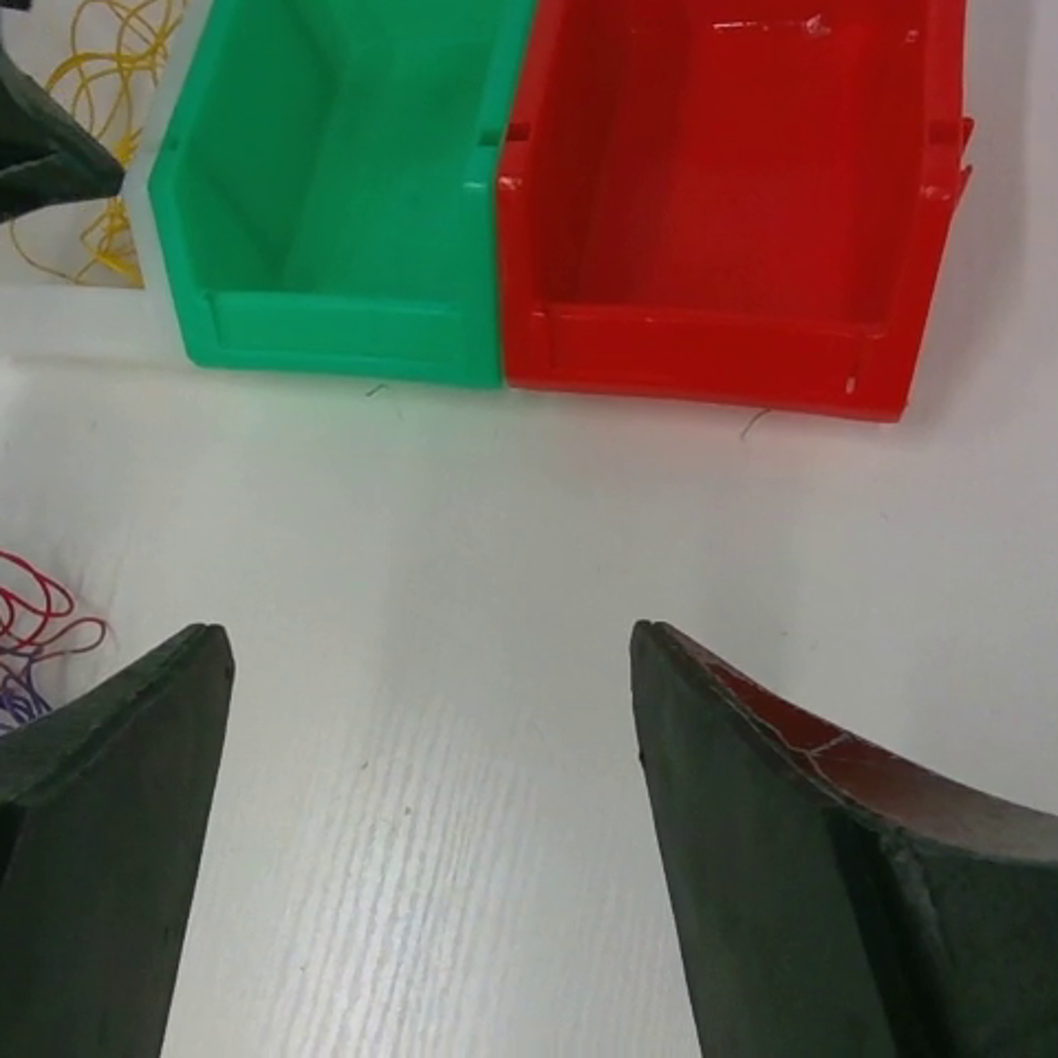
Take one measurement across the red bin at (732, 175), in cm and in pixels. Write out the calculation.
Real span ≈ 11.9 cm
Edges: (499, 210), (953, 210)
Span in pixels = 953 − 499 = 454 px
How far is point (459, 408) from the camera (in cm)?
34.6
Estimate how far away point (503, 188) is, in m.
0.275
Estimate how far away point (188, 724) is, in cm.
12.5
